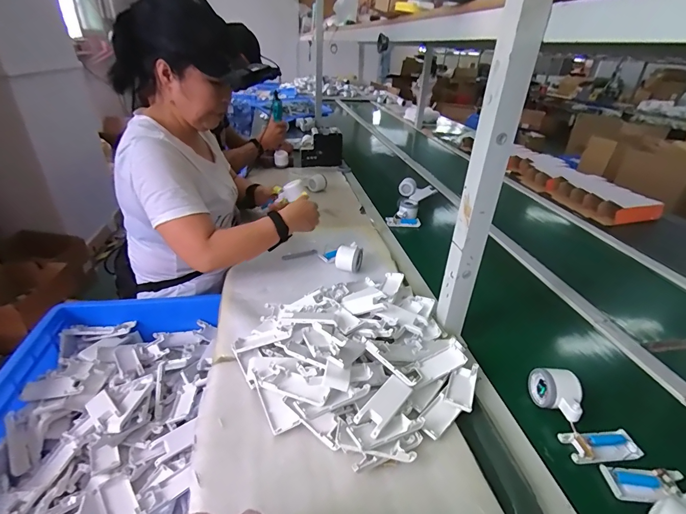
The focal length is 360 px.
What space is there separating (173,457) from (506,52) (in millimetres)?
777

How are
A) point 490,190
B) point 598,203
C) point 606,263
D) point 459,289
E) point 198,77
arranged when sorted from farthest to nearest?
point 606,263 > point 598,203 > point 198,77 > point 459,289 > point 490,190

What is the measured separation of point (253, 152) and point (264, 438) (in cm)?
112.5

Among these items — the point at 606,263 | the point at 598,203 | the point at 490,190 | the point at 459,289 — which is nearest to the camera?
the point at 490,190

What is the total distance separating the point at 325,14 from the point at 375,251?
2.045 metres

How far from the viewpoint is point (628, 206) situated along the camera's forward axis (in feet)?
3.835

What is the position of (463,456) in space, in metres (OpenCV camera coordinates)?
(0.163, 0.271, 0.481)

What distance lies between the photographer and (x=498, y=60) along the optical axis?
1.541 ft

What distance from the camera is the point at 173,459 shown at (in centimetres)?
58.2

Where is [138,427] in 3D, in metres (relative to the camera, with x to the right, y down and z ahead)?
(-0.356, 0.296, 0.616)

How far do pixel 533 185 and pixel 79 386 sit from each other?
164.9cm

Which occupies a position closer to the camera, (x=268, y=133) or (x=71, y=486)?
(x=71, y=486)

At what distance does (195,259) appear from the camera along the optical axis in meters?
0.729

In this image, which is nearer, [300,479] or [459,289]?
[300,479]

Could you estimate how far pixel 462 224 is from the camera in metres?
0.577

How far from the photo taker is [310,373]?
52.6 cm

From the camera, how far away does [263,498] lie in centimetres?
41.3

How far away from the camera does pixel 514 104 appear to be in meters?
0.483

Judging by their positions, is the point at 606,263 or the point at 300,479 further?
the point at 606,263

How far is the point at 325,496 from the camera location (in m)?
0.424

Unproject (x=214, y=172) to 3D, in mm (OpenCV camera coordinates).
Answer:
(-310, -203, 855)

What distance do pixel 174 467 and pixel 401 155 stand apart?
1534 millimetres

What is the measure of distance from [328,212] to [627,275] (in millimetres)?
1186
